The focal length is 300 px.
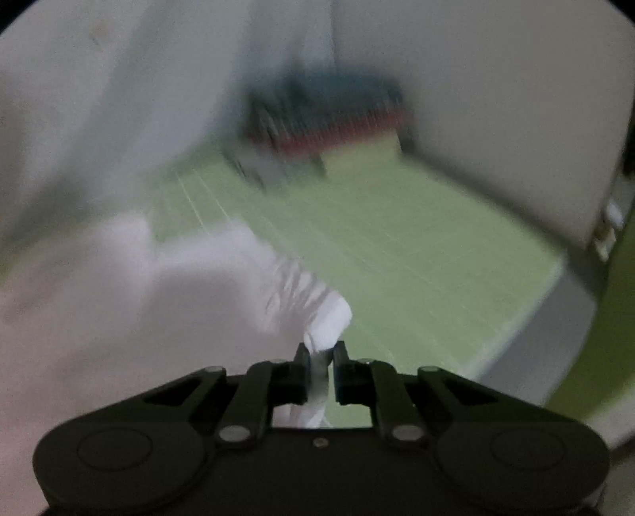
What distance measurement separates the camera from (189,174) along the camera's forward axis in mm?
553

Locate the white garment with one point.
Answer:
[326,326]

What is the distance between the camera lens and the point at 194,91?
487 mm

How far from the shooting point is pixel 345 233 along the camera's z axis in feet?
1.183

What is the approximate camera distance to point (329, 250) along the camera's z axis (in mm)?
338

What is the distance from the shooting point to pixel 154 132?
0.490m

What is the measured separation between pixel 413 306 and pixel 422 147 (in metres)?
0.424

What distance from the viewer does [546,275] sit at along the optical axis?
28.8 cm

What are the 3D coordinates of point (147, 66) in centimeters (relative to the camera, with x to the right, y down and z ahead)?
(-34.5, -41.1, 39.6)

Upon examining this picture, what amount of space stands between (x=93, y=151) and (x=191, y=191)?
9.97 inches

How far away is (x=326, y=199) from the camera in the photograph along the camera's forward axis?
1.394 ft

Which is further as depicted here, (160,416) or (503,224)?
(503,224)

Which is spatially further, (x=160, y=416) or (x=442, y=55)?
(x=442, y=55)

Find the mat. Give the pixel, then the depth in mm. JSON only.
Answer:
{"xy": [417, 258], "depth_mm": 319}

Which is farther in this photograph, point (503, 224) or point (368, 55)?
point (368, 55)

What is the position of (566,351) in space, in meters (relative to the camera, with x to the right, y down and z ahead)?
(0.243, 0.077, 0.216)

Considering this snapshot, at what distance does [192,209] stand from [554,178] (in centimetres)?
57.9

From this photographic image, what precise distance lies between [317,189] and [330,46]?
0.477 metres

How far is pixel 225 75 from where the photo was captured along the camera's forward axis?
50.1 cm
